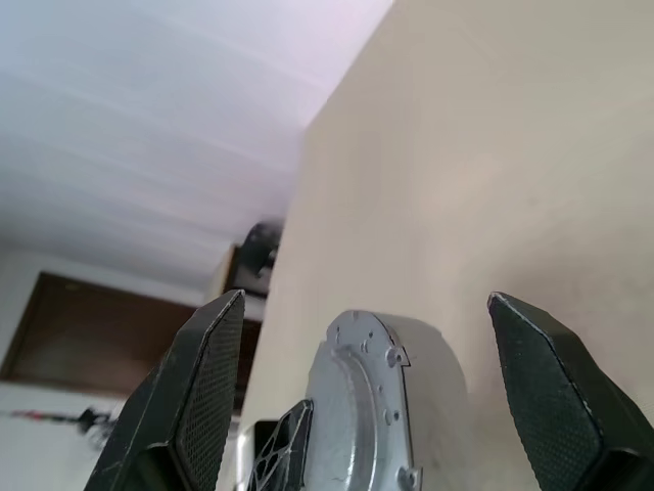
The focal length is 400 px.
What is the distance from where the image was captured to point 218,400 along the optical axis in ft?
0.26

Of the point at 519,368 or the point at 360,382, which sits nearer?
the point at 519,368

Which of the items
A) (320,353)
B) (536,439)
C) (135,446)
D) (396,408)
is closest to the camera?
(135,446)

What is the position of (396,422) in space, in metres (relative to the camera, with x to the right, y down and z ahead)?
(0.021, 0.049, 0.111)

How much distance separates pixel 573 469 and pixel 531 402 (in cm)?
1.6

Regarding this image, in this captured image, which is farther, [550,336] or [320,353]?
[320,353]

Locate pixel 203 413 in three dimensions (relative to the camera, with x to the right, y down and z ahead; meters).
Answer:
(-0.021, 0.030, 0.072)

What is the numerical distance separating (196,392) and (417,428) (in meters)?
0.07

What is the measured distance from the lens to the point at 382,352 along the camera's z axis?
5.08 inches

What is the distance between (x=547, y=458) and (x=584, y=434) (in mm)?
14

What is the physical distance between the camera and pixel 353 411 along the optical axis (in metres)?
0.12

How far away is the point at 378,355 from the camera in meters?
0.13

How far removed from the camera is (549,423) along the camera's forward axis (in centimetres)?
7.6

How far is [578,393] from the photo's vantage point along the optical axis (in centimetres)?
6.8

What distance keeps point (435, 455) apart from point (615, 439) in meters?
0.05

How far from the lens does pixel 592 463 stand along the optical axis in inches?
2.50

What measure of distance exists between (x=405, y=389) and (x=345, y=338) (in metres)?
0.04

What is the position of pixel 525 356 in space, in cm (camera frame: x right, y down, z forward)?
(4.4, 2.4, 8.6)

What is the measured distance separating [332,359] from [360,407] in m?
0.03

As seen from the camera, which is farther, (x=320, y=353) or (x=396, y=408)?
(x=320, y=353)

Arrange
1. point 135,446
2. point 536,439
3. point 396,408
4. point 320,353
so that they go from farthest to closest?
point 320,353 → point 396,408 → point 536,439 → point 135,446

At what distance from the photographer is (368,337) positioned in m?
0.14

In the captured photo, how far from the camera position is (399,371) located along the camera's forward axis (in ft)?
0.39
